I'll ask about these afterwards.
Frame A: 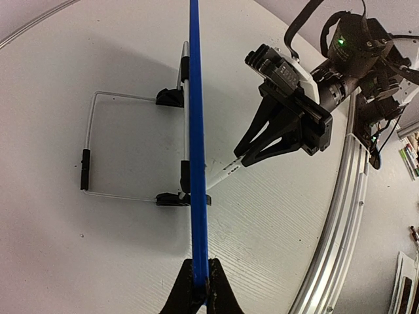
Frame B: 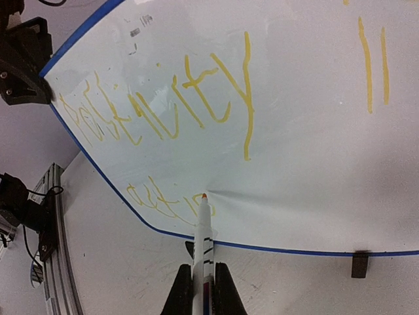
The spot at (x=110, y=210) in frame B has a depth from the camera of 0.354m.
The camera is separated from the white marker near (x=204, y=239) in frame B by 0.110m.
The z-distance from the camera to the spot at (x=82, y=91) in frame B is 0.136m.
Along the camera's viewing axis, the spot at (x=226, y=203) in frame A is 0.323m out.
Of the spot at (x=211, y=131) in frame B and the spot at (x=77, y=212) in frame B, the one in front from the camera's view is the spot at (x=211, y=131) in frame B.
